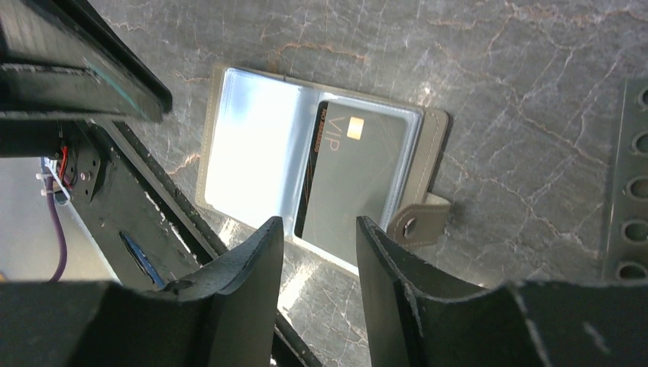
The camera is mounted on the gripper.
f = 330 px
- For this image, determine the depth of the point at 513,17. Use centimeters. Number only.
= 14.3
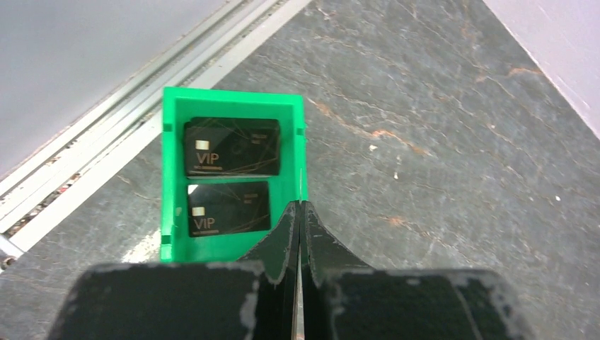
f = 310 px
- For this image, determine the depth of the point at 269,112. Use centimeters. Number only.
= 29.3
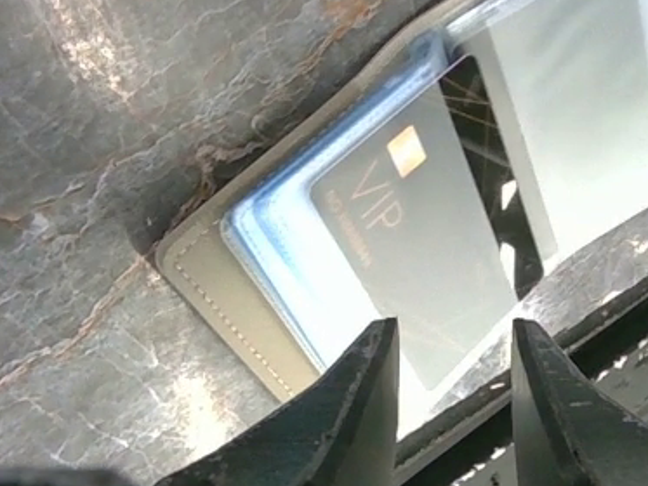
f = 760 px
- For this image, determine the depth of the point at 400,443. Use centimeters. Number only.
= 24.3
